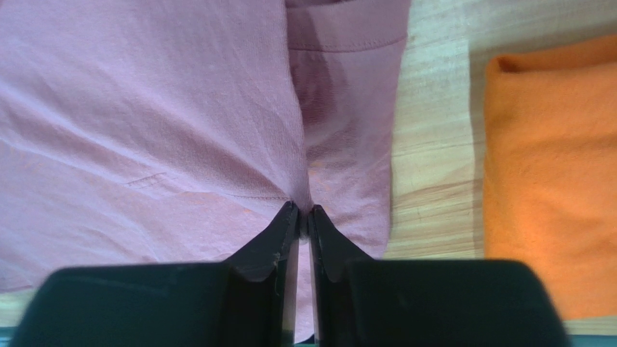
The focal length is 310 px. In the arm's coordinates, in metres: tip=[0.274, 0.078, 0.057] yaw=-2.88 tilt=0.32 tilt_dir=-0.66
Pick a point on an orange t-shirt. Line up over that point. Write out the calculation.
Orange t-shirt: pixel (551, 87)
Where the gripper would land: (318, 159)
Gap right in the picture ≈ 0.088 m
Gap up in the picture ≈ 0.060 m
Picture right, in the arm's axes = (cos(yaw), sin(yaw)) = (cos(-2.88), sin(-2.88)) = (-0.966, -0.259)
Picture up, in the arm's axes = (-sin(yaw), cos(yaw)) = (0.259, -0.966)
Move = gap right · picture right + gap up · picture up = 0.088 · (-0.966, -0.259) + 0.060 · (0.259, -0.966) = (-0.069, -0.081) m
Target = tip + move = (0.274, 0.078) + (-0.069, -0.081) = (0.205, -0.003) m
Distance to move = √((-0.069)² + (-0.081)²) = 0.106 m
Lined up to begin with (within 0.02 m)? 0.106 ≥ 0.02, so no
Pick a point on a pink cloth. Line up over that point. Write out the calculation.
Pink cloth: pixel (195, 111)
Where the gripper would land: (318, 159)
Gap right in the picture ≈ -0.073 m
Gap up in the picture ≈ 0.025 m
Picture right, in the arm's axes = (cos(yaw), sin(yaw)) = (cos(-2.88), sin(-2.88)) = (-0.966, -0.259)
Picture up, in the arm's axes = (-sin(yaw), cos(yaw)) = (0.259, -0.966)
Move = gap right · picture right + gap up · picture up = -0.073 · (-0.966, -0.259) + 0.025 · (0.259, -0.966) = (0.077, -0.005) m
Target = tip + move = (0.274, 0.078) + (0.077, -0.005) = (0.351, 0.073) m
Distance to move = √(0.077² + (-0.005)²) = 0.077 m
Lined up to begin with (within 0.02 m)? 0.077 ≥ 0.02, so no
